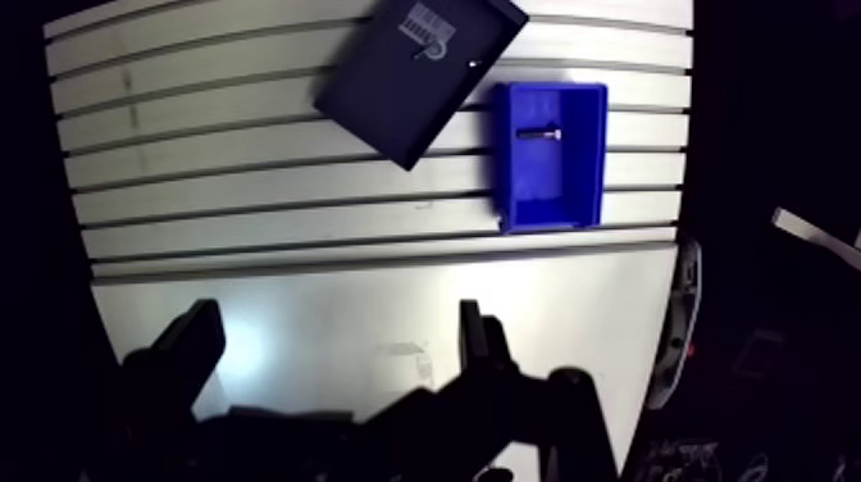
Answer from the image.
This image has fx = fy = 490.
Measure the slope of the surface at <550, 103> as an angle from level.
3 deg

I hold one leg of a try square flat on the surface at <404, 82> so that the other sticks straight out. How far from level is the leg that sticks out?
88 deg

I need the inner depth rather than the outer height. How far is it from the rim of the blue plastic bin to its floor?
0.07 m

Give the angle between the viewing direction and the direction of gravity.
21 deg

